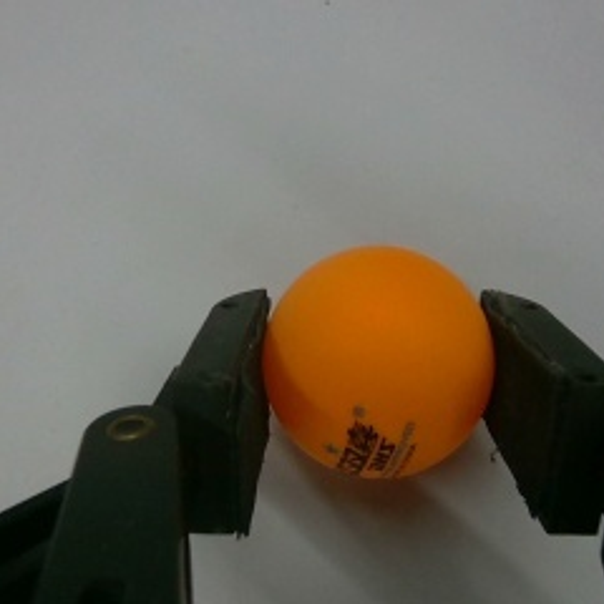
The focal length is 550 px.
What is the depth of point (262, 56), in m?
0.154
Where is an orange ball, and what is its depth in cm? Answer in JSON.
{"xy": [378, 343], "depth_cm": 6.9}
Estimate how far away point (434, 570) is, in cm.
10.4
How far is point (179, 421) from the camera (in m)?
0.068
